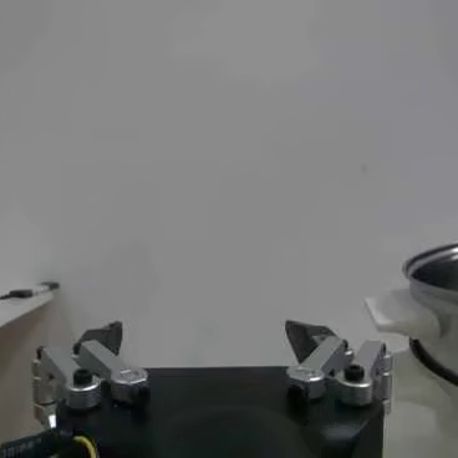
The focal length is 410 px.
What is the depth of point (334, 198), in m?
0.65
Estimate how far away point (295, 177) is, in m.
0.65
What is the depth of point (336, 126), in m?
0.64
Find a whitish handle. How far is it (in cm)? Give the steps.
Pixel: (400, 316)
Edges: (365, 304), (437, 319)
Apparent span = sqrt((437 - 365)^2 + (319 - 304)^2) = 74 px
True span ≈ 6.5 cm
Distance from the camera = focal length * true span / apparent span = 410 * 6.5 / 74 = 36.0 cm
